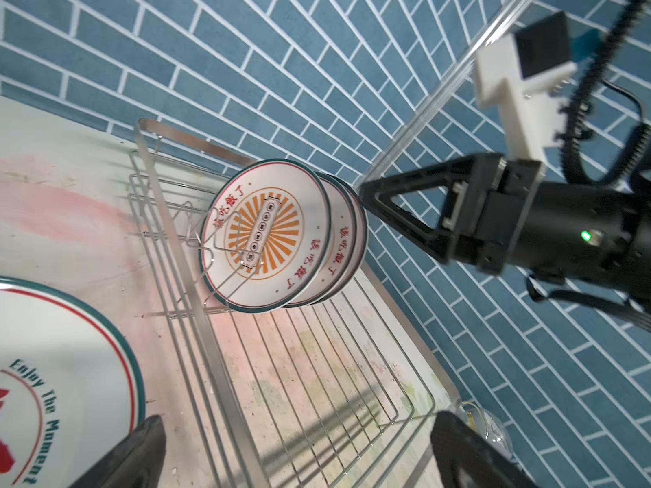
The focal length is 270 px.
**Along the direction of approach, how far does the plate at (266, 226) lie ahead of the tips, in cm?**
26.0

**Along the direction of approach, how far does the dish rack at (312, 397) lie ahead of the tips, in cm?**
18.1

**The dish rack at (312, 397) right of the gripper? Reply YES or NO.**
YES.

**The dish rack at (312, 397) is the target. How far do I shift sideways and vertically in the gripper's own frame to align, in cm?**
right: 2.2 and down: 20.8

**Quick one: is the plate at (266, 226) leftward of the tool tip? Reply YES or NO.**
YES.

